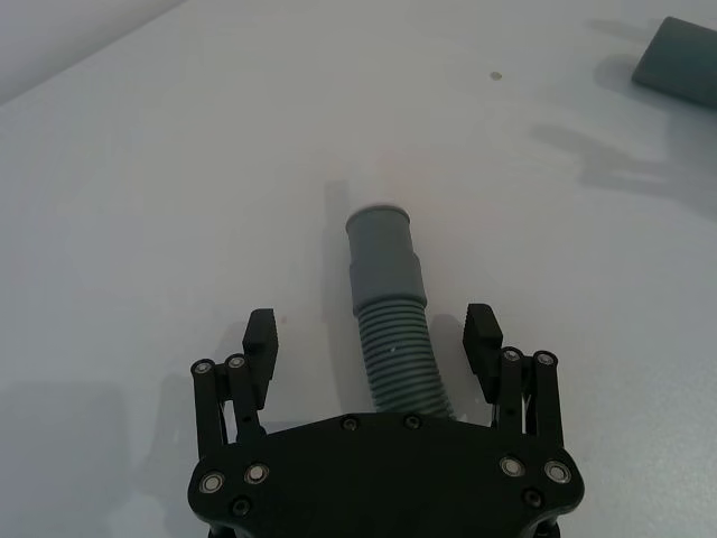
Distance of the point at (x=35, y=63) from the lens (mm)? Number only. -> 264
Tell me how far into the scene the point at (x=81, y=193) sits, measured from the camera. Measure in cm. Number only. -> 21.7
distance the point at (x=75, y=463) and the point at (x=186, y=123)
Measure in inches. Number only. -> 6.7
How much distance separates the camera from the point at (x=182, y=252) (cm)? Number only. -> 19.6
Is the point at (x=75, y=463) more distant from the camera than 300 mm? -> No.
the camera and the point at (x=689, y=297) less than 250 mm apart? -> Yes.
